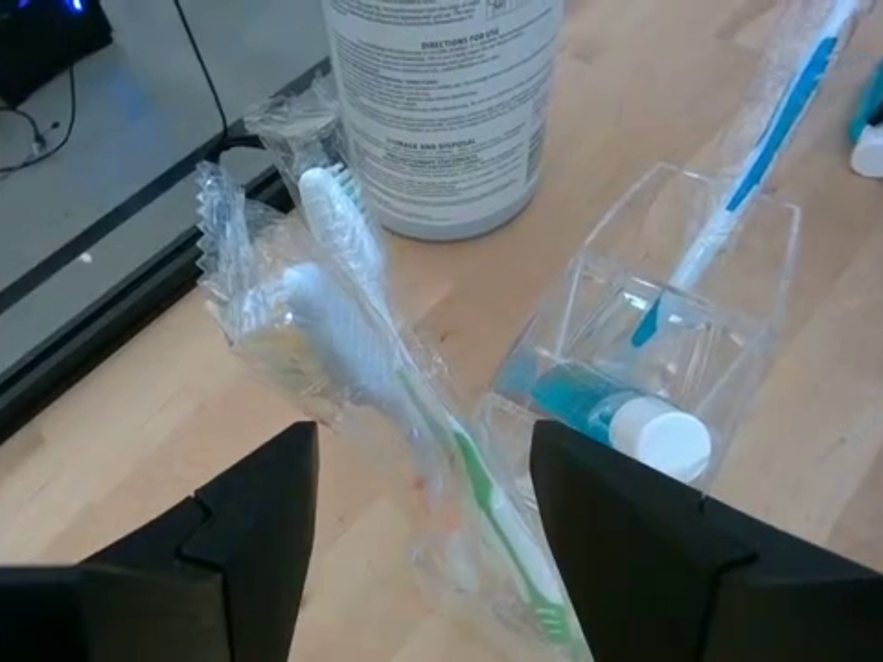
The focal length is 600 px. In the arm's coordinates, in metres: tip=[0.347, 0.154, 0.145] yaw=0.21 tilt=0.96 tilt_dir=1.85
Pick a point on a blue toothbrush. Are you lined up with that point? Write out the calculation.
Blue toothbrush: at (777, 122)
Where the gripper would land if it went straight down: (431, 605)
Offset right in the picture ≈ 0.129 m
Offset up in the picture ≈ 0.132 m
Picture right, in the arm's axes = (cos(yaw), sin(yaw)) = (cos(0.21), sin(0.21)) = (0.978, 0.208)
Picture up, in the arm's axes = (-sin(yaw), cos(yaw)) = (-0.208, 0.978)
Move = offset right * picture right + offset up * picture up = 0.129 * (0.978, 0.208) + 0.132 * (-0.208, 0.978) = (0.099, 0.156) m
Goal = tip + move = (0.347, 0.154) + (0.099, 0.156) = (0.446, 0.310) m
Distance to move = sqrt(0.099^2 + 0.156^2) = 0.185 m
Lined up (within 0.02 m)? 0.185 >= 0.02, so no
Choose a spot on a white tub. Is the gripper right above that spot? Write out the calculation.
White tub: at (440, 111)
Where the gripper would land if it went straight down: (431, 605)
Offset right in the picture ≈ 0.016 m
Offset up in the picture ≈ 0.177 m
Picture right, in the arm's axes = (cos(yaw), sin(yaw)) = (cos(0.21), sin(0.21)) = (0.978, 0.208)
Picture up, in the arm's axes = (-sin(yaw), cos(yaw)) = (-0.208, 0.978)
Move = offset right * picture right + offset up * picture up = 0.016 * (0.978, 0.208) + 0.177 * (-0.208, 0.978) = (-0.021, 0.176) m
Goal = tip + move = (0.347, 0.154) + (-0.021, 0.176) = (0.326, 0.330) m
Distance to move = sqrt((-0.021)^2 + 0.176^2) = 0.177 m
Lined up (within 0.02 m)? 0.177 >= 0.02, so no
